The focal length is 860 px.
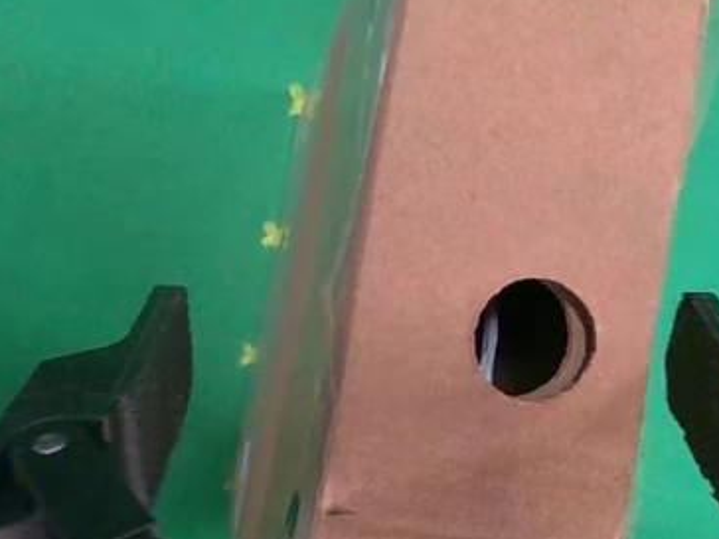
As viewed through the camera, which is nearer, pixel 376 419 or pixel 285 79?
pixel 376 419

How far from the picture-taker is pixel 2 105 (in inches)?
15.26

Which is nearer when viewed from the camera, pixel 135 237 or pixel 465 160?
pixel 465 160

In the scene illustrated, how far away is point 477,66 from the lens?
134mm

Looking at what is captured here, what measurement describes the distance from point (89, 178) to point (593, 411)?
30.6 centimetres

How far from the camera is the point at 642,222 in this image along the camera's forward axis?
0.136 metres

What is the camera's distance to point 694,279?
41.5 centimetres

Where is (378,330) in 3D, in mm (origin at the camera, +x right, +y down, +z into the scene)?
(3, 9, 131)

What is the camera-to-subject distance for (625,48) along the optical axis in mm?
137

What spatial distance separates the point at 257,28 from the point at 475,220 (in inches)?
11.42

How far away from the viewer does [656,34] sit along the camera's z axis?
0.138 meters

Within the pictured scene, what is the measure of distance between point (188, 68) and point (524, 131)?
28.7 centimetres

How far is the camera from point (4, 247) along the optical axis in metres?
0.383

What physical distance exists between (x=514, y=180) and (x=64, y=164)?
299mm

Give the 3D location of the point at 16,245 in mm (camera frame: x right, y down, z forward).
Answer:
(-151, -10, 384)

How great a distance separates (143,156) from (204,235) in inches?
1.77

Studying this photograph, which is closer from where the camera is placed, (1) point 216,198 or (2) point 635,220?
(2) point 635,220

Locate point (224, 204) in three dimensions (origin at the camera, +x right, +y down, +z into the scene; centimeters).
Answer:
(-6.1, -2.9, 39.1)

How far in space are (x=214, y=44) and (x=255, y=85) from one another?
27 millimetres

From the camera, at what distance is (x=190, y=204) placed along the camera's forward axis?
1.279 ft

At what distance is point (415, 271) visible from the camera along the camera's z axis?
13.2cm
